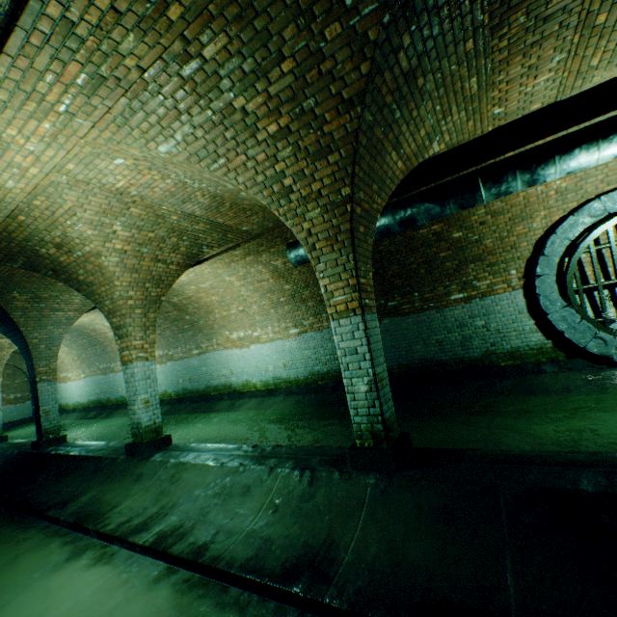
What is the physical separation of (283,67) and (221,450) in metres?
5.54

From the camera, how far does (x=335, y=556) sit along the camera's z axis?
276 centimetres

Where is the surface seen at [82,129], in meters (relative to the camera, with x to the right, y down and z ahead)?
(-2.43, -1.92, 3.31)

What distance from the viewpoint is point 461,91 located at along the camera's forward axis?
3.83 m

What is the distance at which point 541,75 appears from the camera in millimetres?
3930

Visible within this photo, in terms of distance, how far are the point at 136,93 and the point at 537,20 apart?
4134 mm

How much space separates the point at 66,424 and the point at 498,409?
1969cm

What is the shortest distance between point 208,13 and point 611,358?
27.4 ft

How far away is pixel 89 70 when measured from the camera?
8.86 feet

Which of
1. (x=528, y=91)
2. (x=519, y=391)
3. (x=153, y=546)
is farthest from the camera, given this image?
(x=519, y=391)

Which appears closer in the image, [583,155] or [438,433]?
[583,155]

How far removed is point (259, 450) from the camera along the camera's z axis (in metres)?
5.04

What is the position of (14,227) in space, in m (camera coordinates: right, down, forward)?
(-4.84, -1.34, 5.09)

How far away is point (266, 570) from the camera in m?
2.78

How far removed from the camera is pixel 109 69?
8.94 ft

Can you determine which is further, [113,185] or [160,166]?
[113,185]

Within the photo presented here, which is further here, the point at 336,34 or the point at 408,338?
the point at 408,338

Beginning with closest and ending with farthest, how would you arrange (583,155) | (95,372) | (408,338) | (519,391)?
(583,155)
(519,391)
(408,338)
(95,372)

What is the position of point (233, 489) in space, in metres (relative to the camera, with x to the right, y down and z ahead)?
(-1.01, 2.44, 4.17)

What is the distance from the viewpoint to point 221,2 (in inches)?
96.3

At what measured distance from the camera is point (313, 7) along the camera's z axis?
248 centimetres

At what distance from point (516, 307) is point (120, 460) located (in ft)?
29.8

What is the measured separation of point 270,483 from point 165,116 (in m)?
4.52
